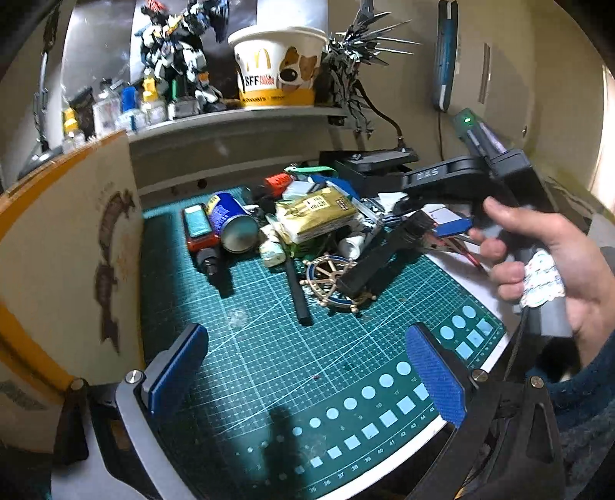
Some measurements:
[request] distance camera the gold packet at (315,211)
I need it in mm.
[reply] About 236 mm
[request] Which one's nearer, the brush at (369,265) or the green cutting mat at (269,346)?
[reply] The green cutting mat
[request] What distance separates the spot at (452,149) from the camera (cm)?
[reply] About 86.7 cm
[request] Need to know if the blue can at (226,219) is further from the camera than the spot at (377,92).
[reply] No
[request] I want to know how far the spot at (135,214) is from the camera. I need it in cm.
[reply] About 25.5 cm
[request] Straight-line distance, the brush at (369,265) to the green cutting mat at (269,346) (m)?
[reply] About 0.117 m
